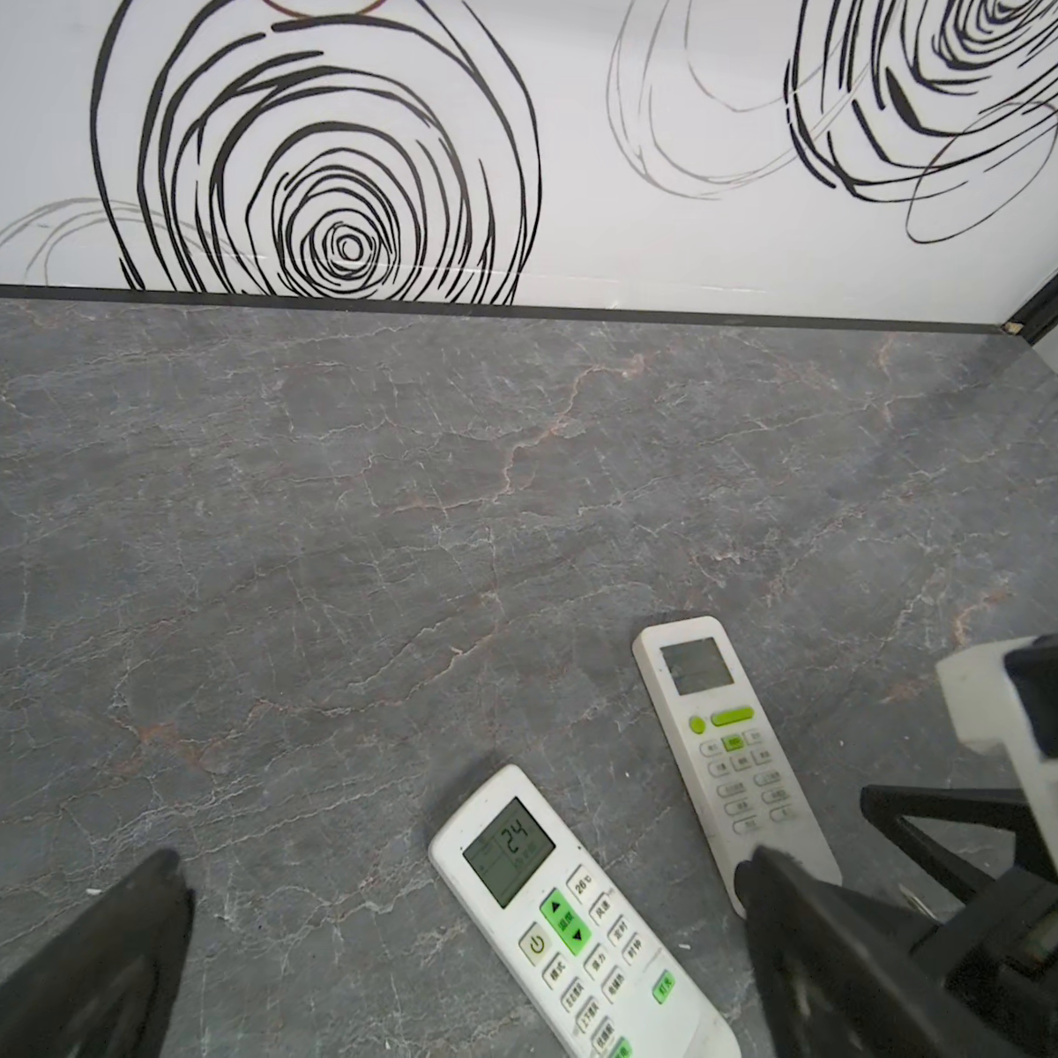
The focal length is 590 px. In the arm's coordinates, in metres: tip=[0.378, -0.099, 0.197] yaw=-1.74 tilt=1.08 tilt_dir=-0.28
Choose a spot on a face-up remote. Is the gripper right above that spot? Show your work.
Face-up remote: pixel (619, 1001)
Spot straight below the gripper: (368, 942)
Error right in the picture ≈ 0.102 m
Error up in the picture ≈ -0.020 m
Picture right, in the arm's axes = (cos(yaw), sin(yaw)) = (cos(-1.74), sin(-1.74)) = (-0.168, -0.986)
Picture up, in the arm's axes = (-sin(yaw), cos(yaw)) = (0.986, -0.168)
Move = error right · picture right + error up · picture up = 0.102 · (-0.168, -0.986) + (-0.020) · (0.986, -0.168) = (-0.037, -0.097) m
Target = tip + move = (0.378, -0.099) + (-0.037, -0.097) = (0.341, -0.196) m
Length of the move = √((-0.037)² + (-0.097)²) = 0.104 m
Lined up (within 0.02 m)? 0.104 ≥ 0.02, so no
